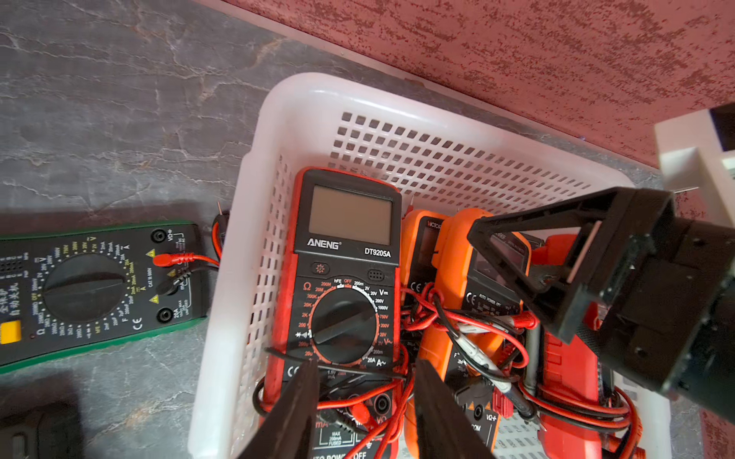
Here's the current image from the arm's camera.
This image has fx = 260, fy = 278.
Which is nearer to the fingertips of the gripper, the green multimeter seen at (99, 286) or the white basket seen at (278, 131)? Reply in plain English.

The white basket.

The red multimeter seen at (345, 278), left of the hand or right of it? Reply in plain English.

Left for the red multimeter seen at (345, 278).

Is the gripper going to be short of the red multimeter seen at (345, 278) even after moving 7 in in the direction it points?

Nope.

